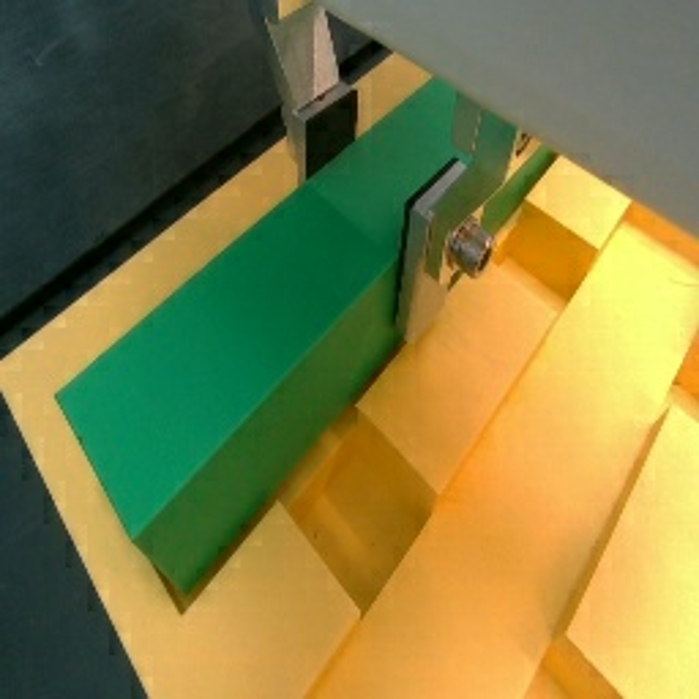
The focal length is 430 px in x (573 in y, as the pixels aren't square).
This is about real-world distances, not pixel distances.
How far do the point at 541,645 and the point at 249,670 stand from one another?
0.077m

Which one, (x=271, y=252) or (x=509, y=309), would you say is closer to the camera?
(x=271, y=252)

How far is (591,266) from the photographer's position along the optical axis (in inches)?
6.71

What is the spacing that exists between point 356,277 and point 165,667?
8.9 cm

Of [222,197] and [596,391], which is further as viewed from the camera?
[222,197]

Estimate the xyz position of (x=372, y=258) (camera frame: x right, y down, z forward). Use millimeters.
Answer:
(9, -20, 120)

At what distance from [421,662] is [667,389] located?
112 millimetres

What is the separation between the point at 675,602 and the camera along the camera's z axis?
11.0 cm

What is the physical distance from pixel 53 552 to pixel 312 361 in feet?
0.453

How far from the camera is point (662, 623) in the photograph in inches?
4.24

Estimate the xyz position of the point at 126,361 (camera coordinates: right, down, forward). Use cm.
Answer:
(-5.2, 0.2, 10.3)

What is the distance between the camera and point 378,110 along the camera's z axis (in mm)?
206

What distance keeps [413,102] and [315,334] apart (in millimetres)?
85

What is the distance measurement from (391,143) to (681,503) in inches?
4.69

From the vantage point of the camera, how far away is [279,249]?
12.1 cm

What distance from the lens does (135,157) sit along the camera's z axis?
24.8 centimetres

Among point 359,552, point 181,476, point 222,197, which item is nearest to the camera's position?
point 181,476

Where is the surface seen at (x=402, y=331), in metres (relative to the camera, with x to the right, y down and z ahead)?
(0.019, -0.005, 0.132)

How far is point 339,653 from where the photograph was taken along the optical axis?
111 millimetres

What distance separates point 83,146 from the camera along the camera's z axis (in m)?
0.235

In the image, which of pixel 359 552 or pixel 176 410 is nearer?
pixel 176 410

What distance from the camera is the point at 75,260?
0.235 m

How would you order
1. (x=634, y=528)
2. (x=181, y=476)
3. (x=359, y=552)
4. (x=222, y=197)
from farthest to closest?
1. (x=222, y=197)
2. (x=359, y=552)
3. (x=634, y=528)
4. (x=181, y=476)
